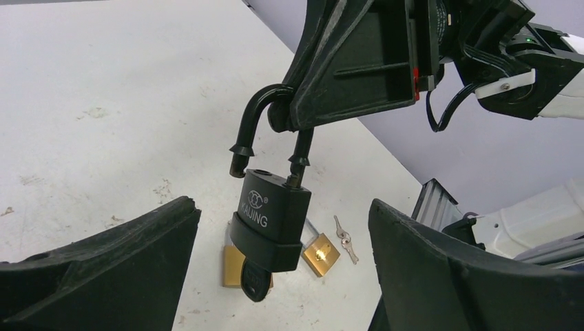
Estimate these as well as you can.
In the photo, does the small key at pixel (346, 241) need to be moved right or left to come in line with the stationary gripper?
Left.
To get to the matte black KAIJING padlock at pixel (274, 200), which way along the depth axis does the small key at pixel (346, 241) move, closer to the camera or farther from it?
Closer.
